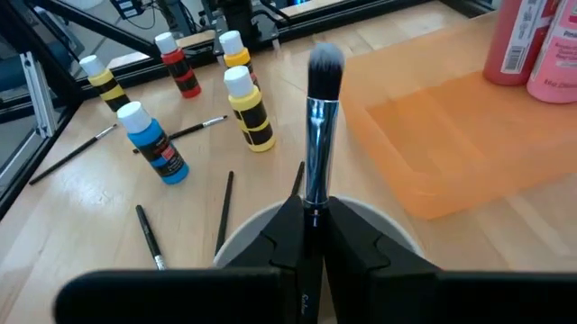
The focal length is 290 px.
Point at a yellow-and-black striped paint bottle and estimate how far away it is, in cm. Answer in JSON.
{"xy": [245, 97], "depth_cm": 30.2}
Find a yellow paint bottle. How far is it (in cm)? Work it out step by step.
Position in the image: (237, 57)
Endpoints: (226, 65), (249, 57)
Span in the image = sqrt((249 - 226)^2 + (65 - 57)^2) = 24 px
True span ≈ 3.2 cm
Distance = focal length * true span / span in the image = 290 * 3.2 / 24 = 38.7 cm
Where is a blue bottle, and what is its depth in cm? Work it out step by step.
Position in the image: (147, 135)
Endpoints: (125, 105), (181, 180)
Span in the image = sqrt((181 - 125)^2 + (180 - 105)^2) = 94 px
True span ≈ 10.2 cm
Distance = focal length * true span / span in the image = 290 * 10.2 / 94 = 31.5 cm
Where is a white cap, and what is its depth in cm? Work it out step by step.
Position in the image: (135, 118)
Endpoints: (125, 104), (143, 130)
Span in the image = sqrt((143 - 125)^2 + (130 - 104)^2) = 32 px
True span ≈ 3.2 cm
Distance = focal length * true span / span in the image = 290 * 3.2 / 32 = 29.0 cm
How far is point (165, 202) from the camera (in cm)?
32.9
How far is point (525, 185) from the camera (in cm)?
24.3
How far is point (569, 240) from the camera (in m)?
0.209
